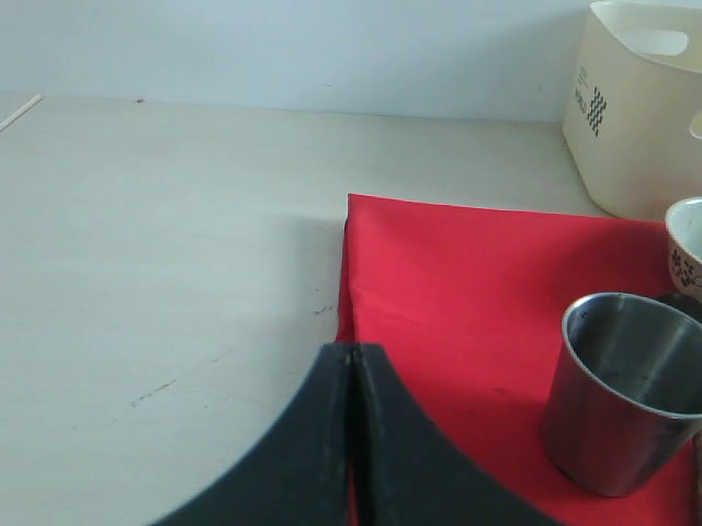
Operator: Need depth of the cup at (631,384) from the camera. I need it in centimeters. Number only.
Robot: 29.8
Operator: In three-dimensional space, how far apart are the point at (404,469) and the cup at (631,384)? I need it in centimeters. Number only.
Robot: 27.6
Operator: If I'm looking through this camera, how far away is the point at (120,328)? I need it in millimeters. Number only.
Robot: 358
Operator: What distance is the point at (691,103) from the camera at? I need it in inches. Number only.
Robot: 16.5
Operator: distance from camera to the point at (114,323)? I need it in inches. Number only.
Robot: 14.2
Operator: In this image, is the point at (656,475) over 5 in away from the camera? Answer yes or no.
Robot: yes
